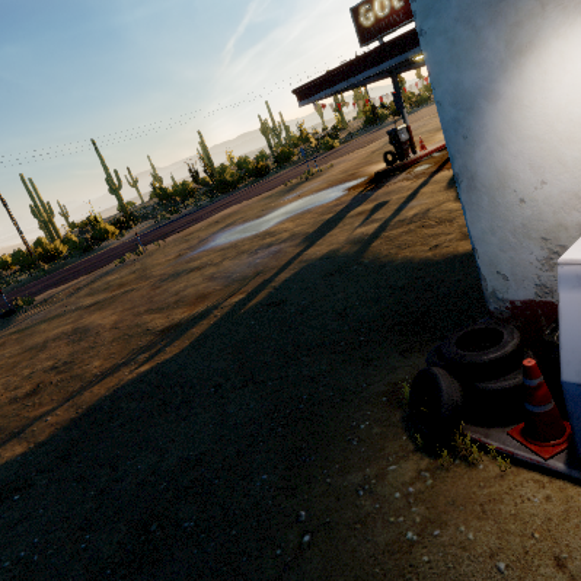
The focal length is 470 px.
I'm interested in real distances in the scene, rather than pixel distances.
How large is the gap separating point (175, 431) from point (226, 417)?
81 cm

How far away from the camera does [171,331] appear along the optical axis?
10.8m

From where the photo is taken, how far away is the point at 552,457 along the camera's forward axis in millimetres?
3556

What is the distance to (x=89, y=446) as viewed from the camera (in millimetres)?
7160

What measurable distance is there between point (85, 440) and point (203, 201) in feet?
116

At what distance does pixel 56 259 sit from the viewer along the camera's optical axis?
110 ft

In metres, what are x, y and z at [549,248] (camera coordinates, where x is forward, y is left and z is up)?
(3.82, -2.14, 0.35)

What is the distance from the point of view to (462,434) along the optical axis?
4.17m

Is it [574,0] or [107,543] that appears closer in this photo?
[574,0]

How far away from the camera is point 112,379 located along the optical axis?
30.6ft

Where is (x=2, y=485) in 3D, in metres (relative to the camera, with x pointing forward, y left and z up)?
(7.00, 4.26, -2.87)

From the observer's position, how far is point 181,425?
666cm

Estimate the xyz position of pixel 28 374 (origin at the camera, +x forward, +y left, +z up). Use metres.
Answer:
(11.69, 6.50, -2.08)

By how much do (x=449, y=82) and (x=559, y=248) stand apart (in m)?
1.64

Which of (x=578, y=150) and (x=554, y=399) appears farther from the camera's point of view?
(x=554, y=399)

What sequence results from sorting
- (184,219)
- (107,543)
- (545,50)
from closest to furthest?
(545,50)
(107,543)
(184,219)

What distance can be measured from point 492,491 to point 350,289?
5638 millimetres

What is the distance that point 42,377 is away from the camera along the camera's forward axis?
11039mm

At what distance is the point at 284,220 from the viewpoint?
18.7 meters

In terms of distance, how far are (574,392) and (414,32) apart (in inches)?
603

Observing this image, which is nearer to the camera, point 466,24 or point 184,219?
point 466,24

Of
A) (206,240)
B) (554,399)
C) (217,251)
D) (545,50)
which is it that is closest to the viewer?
(545,50)

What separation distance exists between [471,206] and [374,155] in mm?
25450
